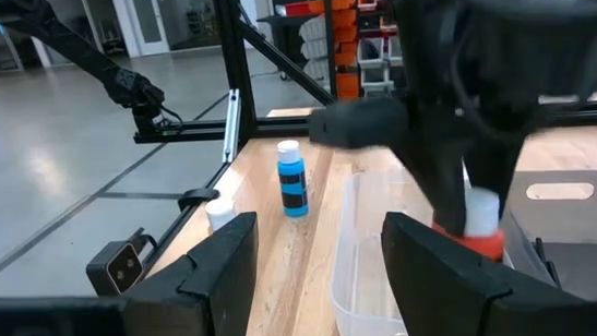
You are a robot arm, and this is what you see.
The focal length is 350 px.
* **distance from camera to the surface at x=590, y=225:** 37.7 cm
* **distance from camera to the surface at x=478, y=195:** 22.5 cm
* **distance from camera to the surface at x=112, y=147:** 337.9 cm
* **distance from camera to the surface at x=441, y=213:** 22.7 cm
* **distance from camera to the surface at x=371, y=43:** 242.2 cm
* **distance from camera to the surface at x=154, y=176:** 274.3 cm
